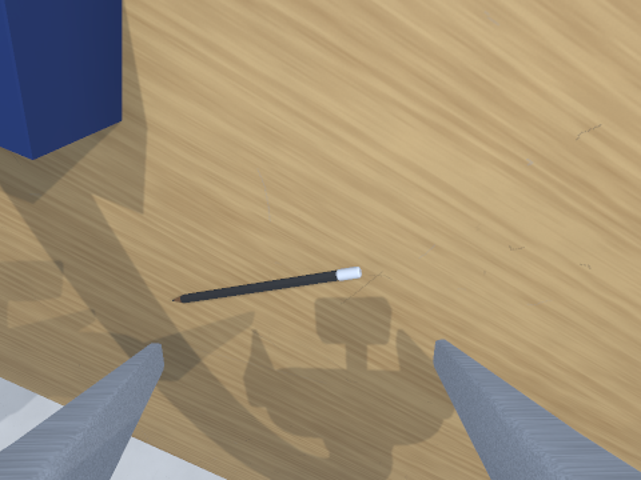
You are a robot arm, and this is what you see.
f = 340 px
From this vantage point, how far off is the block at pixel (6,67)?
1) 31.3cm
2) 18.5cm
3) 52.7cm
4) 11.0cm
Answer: 4
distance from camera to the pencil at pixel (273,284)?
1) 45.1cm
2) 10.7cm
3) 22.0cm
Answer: 3
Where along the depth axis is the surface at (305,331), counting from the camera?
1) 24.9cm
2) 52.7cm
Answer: 1
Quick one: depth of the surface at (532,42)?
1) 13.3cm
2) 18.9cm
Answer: 1
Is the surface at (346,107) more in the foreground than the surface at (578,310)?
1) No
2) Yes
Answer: 2
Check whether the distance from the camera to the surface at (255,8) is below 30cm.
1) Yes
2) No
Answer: 1
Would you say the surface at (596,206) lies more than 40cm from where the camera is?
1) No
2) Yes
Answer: 1
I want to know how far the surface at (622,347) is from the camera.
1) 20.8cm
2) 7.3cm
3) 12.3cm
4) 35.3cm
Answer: 1
